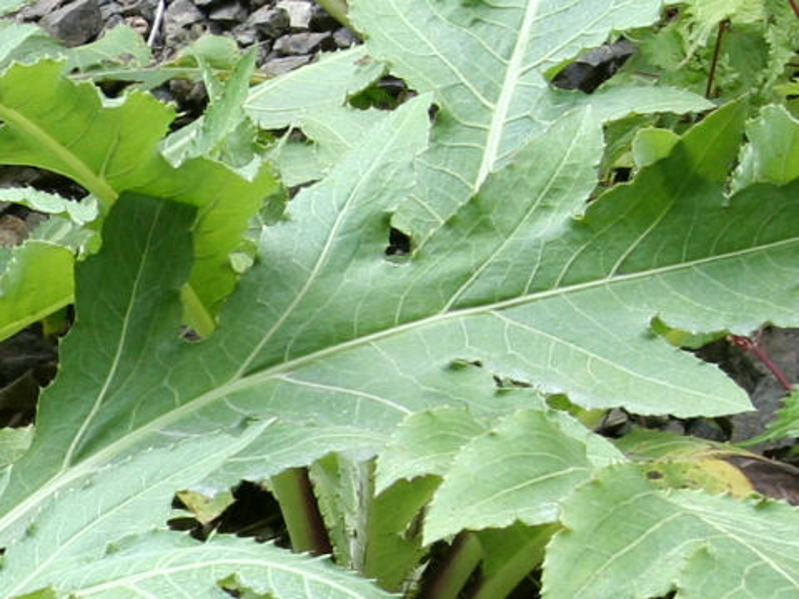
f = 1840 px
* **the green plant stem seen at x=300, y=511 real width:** 1.9 centimetres
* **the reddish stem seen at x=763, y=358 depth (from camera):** 105.0 centimetres
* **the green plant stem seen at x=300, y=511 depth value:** 96.5 centimetres
